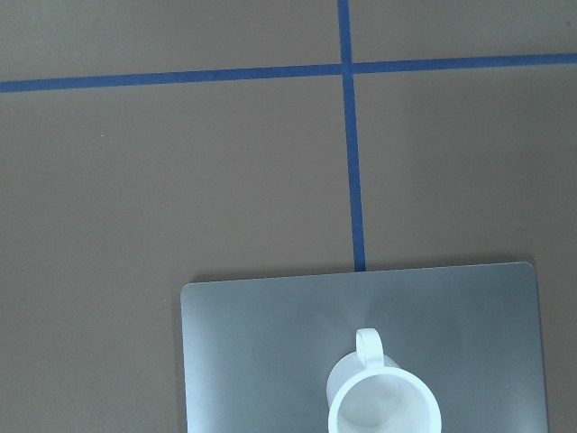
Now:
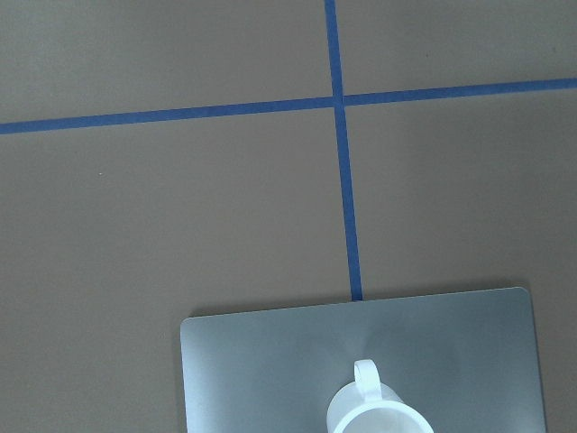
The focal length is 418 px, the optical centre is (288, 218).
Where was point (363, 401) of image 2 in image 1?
[365, 368]
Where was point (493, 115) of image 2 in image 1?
[504, 87]
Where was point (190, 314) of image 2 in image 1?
[192, 280]
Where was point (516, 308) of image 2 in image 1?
[519, 283]
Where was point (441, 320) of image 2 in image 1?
[444, 292]
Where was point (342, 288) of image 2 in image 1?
[345, 258]
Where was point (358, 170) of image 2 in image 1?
[365, 139]
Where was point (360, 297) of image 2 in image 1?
[363, 267]
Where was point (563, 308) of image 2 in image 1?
[567, 285]
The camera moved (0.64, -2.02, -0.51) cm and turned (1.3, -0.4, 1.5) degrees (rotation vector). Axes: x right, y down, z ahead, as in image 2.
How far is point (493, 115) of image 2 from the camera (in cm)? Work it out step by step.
In image 1: (504, 87)
Lens distortion: small
Corrected for the turn = (504, 87) rotated by (-1.3, 0.4, -1.5) degrees = (503, 91)
Parallax in y = 91 - 115 = -24 px
Pixels from centre = 91 - 218 = -127 px
Depth = (focal length * move down - pixels from centre * move ahead) / parallax = (418 * (-2.02) - (-127) * (-0.51)) / (-24) = (-844.36 - 64.77) / (-24) = -909.13 / (-24) = 37.9 cm
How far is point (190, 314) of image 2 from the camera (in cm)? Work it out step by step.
In image 1: (192, 280)
Lens distortion: small
Corrected for the turn = (192, 280) rotated by (-1.3, 0.4, -1.5) degrees = (197, 292)
Parallax in y = 292 - 314 = -22 px
Pixels from centre = 292 - 218 = 74 px
Depth = (focal length * move down - pixels from centre * move ahead) / parallax = (418 * (-2.02) - 74 * (-0.51)) / (-22) = (-844.36 - (-37.74)) / (-22) = -806.62 / (-22) = 36.7 cm
